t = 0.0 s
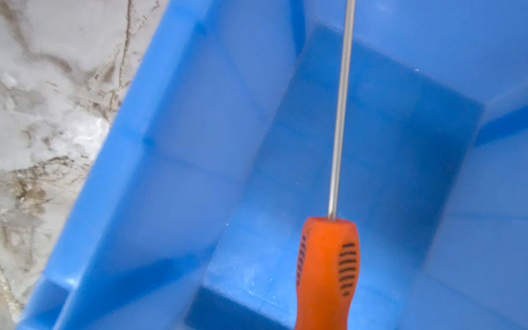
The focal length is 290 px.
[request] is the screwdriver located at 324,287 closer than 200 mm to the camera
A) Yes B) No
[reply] A) Yes
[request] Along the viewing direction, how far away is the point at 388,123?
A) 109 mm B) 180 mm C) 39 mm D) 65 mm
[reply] B) 180 mm
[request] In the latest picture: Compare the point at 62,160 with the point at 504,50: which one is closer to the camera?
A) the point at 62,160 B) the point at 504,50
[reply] B) the point at 504,50
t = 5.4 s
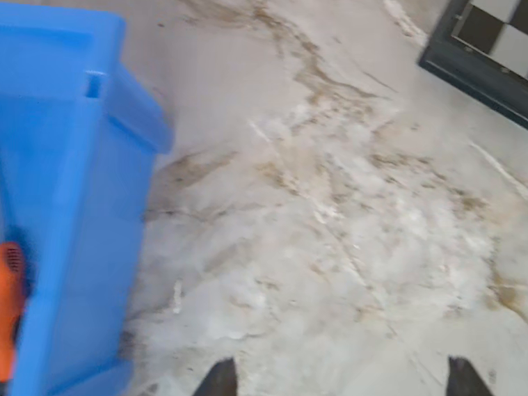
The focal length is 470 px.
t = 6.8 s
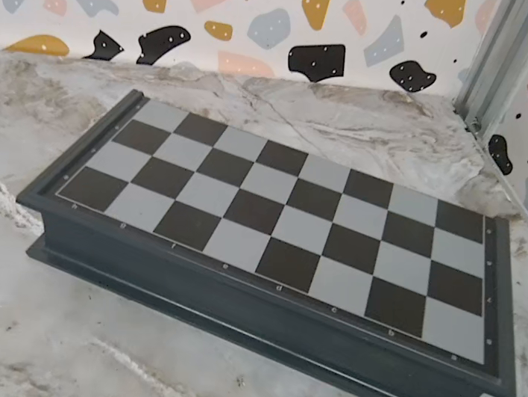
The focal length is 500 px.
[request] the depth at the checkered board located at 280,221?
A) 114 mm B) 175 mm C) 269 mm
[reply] C) 269 mm
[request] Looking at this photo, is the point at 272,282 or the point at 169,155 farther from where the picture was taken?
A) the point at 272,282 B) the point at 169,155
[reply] B) the point at 169,155
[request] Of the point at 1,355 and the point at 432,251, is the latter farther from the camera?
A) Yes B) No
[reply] A) Yes
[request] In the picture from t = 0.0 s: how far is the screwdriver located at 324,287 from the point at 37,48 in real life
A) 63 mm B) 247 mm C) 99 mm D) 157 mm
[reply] B) 247 mm
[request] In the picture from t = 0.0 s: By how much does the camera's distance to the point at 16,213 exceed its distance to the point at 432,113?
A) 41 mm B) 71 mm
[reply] A) 41 mm
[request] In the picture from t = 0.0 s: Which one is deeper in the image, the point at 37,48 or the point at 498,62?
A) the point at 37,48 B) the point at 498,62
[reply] A) the point at 37,48
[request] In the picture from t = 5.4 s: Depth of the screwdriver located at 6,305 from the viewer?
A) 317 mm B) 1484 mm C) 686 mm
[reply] A) 317 mm
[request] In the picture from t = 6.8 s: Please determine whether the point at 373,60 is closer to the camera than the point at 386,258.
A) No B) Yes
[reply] A) No
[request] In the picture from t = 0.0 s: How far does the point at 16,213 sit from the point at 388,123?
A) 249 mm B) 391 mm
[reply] A) 249 mm
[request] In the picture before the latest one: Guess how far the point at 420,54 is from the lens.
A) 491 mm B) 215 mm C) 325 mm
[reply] C) 325 mm
